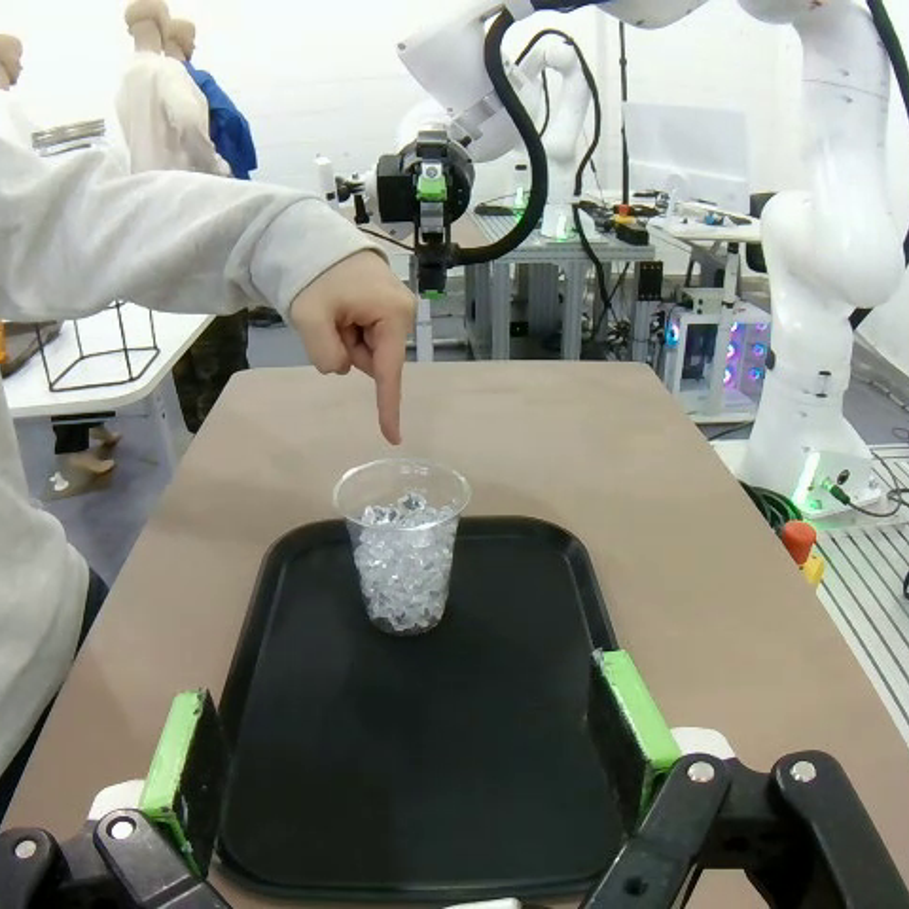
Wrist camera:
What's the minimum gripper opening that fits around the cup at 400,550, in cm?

Roughly 7.2 cm.

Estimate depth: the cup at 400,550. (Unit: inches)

Roughly 17.0 in.

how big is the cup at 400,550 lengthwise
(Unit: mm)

Roughly 120 mm.

